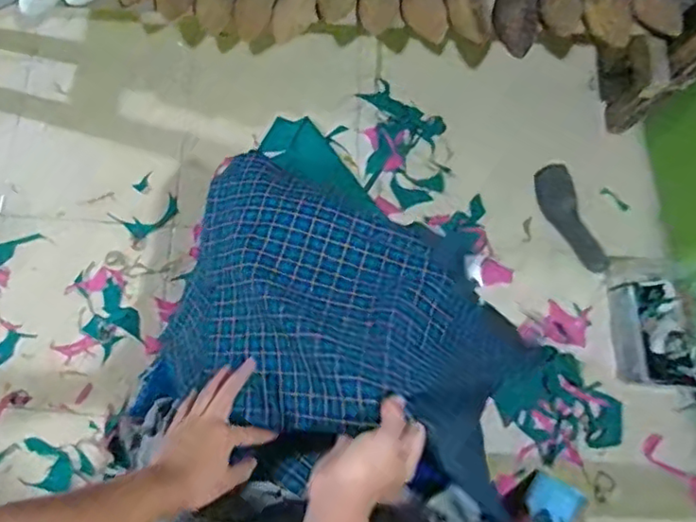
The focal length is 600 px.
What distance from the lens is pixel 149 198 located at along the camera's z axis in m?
1.28

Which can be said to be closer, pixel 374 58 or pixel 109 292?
pixel 109 292

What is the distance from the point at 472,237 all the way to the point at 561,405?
35.8cm

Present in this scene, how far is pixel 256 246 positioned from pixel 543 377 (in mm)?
795

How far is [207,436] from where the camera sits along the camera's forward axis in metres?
0.57

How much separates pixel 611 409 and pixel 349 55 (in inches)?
36.49

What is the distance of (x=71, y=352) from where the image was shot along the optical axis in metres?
1.18

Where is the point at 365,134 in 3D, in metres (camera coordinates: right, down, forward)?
(0.033, -0.292, 1.383)

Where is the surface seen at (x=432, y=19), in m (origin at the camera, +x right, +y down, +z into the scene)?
(0.165, -0.492, 1.229)

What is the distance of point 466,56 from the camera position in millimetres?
1479

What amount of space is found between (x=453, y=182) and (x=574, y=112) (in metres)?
0.32

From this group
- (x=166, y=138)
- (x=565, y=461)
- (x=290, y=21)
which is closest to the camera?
(x=290, y=21)

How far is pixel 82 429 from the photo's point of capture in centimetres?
114.1

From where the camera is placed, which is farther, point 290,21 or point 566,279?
point 566,279

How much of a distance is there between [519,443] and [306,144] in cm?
72.8

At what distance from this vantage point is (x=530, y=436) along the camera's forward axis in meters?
1.28

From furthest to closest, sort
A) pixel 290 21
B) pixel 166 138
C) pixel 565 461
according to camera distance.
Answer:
pixel 166 138, pixel 565 461, pixel 290 21

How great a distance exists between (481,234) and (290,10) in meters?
0.62

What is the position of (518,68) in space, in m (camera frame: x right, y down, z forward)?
(0.383, -0.455, 1.468)

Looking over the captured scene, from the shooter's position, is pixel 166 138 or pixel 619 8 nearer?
pixel 619 8

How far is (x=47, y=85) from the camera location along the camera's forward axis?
130.2cm

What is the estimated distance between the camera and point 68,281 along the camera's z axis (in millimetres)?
1202

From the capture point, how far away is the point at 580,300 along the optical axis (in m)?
1.35
